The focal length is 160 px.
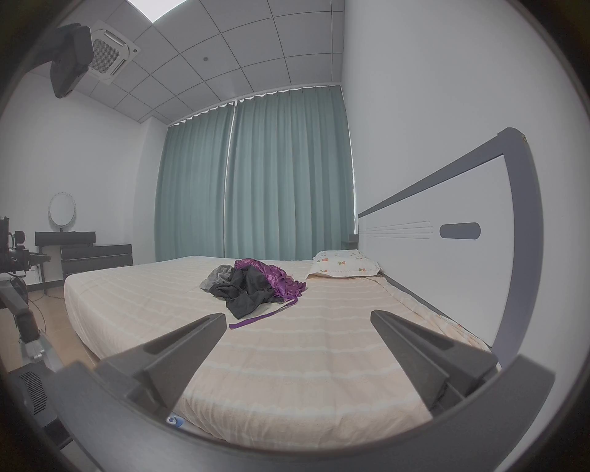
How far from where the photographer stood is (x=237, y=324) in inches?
16.69

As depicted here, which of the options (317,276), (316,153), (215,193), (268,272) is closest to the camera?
(268,272)

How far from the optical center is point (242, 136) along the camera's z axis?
2040mm

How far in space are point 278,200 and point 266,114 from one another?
1.375 meters

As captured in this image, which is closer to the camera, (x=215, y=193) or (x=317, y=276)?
(x=317, y=276)

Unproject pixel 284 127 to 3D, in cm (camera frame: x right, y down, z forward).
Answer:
(-13.6, -150.1, 193.7)

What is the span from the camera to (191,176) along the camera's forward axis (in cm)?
219.3

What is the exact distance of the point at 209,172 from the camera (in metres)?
2.133

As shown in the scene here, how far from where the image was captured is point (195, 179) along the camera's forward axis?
2177 millimetres

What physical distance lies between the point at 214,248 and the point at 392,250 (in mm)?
2150

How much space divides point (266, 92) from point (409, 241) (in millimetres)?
2827

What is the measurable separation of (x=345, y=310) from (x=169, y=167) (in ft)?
11.098

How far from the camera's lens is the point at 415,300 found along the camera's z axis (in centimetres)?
47.3

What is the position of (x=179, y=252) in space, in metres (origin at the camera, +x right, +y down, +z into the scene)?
(-1.872, 0.269, 2.252)

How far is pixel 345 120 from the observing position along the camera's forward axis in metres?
1.787

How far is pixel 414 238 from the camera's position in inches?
20.98

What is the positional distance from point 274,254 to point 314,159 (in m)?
1.306

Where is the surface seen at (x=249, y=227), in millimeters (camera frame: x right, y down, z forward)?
(-590, -109, 2036)

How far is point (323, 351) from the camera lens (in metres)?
0.310

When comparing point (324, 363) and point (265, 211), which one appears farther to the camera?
point (265, 211)

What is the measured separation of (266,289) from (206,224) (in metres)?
1.921

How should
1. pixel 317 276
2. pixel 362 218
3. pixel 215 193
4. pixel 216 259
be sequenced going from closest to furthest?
pixel 317 276
pixel 362 218
pixel 216 259
pixel 215 193

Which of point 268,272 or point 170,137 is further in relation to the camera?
point 170,137
